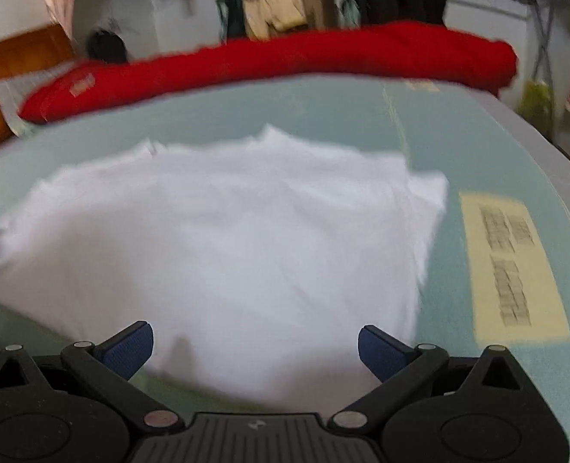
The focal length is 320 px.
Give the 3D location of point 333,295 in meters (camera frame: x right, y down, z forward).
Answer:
(0.028, 0.037, 0.181)

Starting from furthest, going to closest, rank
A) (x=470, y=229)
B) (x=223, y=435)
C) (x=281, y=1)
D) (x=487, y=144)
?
(x=281, y=1) > (x=487, y=144) > (x=470, y=229) > (x=223, y=435)

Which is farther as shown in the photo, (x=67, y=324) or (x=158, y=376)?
(x=67, y=324)

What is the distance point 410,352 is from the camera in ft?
0.299

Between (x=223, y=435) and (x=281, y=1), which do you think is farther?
(x=281, y=1)

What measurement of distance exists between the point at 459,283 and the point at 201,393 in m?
0.164

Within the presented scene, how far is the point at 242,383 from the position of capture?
0.144 metres

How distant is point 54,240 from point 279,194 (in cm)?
22.6

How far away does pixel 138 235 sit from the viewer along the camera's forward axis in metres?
0.239

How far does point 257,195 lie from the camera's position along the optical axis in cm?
26.5

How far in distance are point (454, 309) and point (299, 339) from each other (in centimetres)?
9.3

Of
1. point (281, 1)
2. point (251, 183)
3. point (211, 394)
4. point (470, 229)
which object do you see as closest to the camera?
point (211, 394)

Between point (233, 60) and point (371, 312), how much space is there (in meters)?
0.775

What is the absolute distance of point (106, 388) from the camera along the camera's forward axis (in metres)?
0.060

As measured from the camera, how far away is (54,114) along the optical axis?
91.0 centimetres

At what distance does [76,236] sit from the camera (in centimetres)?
25.5

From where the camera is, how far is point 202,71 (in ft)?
2.484

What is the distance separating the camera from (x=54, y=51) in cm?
117.5

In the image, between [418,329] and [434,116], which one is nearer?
[418,329]

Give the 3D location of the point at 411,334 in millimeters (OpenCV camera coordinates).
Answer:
(69, 54, 156)

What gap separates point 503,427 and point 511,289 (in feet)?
0.534

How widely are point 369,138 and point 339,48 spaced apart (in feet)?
1.617

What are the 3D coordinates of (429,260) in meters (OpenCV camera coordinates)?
(0.097, 0.018, 0.197)
